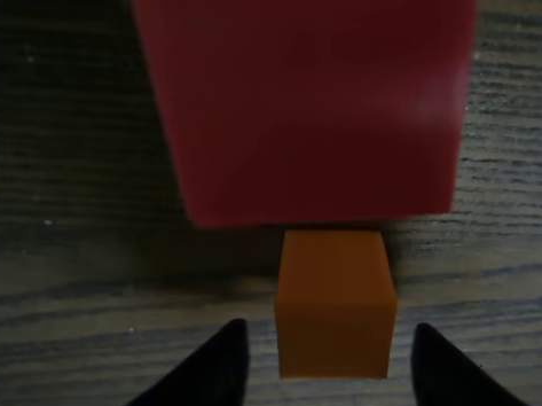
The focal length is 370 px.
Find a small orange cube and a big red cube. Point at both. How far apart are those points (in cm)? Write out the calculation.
Small orange cube: at (334, 304), depth ≈ 7.6 cm
Big red cube: at (309, 103), depth ≈ 6.2 cm
Gap across the image ≈ 3.7 cm
Depth gap = 7.6 - 6.2 = 1.4 cm
Straight-line distance = √(gap across the image² + depth gap²) = √(3.7² + 1.4²) = 4.0 cm
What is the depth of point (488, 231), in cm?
10.0
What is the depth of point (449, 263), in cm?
10.5
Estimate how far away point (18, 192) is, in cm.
9.3
